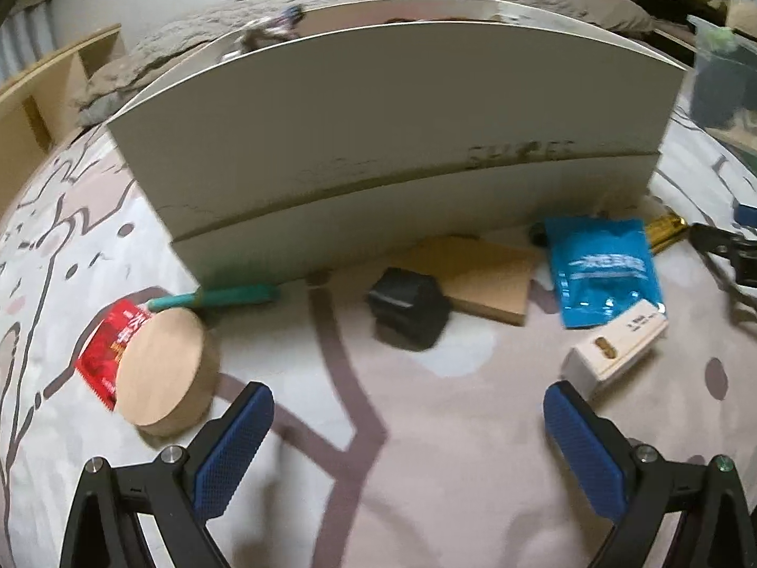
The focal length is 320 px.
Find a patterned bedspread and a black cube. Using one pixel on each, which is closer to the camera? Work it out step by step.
Patterned bedspread: pixel (404, 484), depth ≈ 10.3 cm
Black cube: pixel (407, 300), depth ≈ 12.9 cm
Comparison: 10.3 < 12.9
Closer: patterned bedspread
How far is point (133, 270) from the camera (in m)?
0.18
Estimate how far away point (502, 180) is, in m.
0.15
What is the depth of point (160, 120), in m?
0.08
